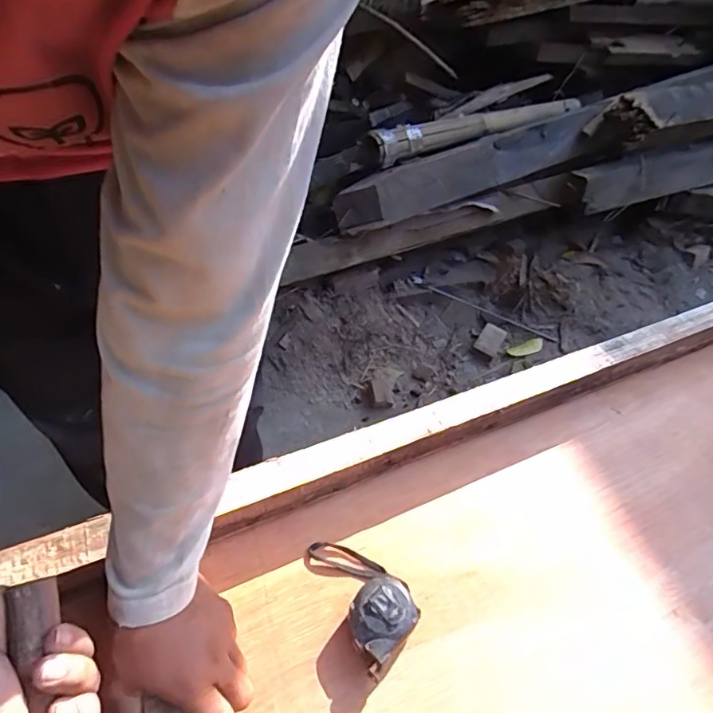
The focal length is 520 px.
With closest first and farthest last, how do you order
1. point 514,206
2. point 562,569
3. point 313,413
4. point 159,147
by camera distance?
point 159,147
point 562,569
point 313,413
point 514,206

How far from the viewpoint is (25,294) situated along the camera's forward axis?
0.53 metres

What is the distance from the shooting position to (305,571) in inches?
20.87

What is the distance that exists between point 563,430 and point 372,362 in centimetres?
63.9

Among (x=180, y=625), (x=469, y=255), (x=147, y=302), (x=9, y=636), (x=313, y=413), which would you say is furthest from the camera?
(x=469, y=255)

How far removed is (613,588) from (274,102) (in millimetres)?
556

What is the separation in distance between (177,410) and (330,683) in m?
0.30

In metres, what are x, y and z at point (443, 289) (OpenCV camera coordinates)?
(0.236, -0.182, 1.413)

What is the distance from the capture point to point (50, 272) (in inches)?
20.05

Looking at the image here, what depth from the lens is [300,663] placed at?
0.47 meters

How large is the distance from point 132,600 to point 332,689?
7.77 inches

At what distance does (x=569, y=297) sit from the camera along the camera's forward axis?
1.44 m

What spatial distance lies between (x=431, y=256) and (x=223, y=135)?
130.5 centimetres

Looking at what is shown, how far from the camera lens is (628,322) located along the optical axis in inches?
57.29

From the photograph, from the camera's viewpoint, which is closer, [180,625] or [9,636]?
[9,636]

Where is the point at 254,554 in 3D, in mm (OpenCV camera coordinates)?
(-106, 205, 540)

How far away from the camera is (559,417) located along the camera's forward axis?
703 mm

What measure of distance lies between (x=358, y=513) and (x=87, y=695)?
312 mm

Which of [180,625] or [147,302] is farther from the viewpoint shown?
[180,625]

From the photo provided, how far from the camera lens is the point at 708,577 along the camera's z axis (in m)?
0.56

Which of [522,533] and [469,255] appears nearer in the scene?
[522,533]

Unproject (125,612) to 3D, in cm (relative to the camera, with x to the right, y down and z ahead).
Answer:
(-17.1, 18.9, 38.7)

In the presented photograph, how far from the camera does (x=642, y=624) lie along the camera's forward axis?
50.7cm
